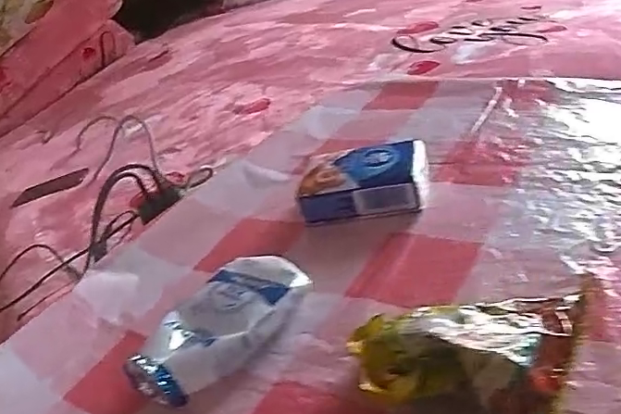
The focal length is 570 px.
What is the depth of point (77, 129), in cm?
117.7
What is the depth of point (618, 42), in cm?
72.6
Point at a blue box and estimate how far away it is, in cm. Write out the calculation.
Location: (367, 181)
Endpoints: (298, 189), (428, 174)
Size in pixels = √((428 − 298)² + (189 − 174)²) = 131 px
Physical size ≈ 7.7 cm
Depth = focal length × physical size / size in pixels = 570 × 7.7 / 131 = 33.5 cm
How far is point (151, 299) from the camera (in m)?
0.329
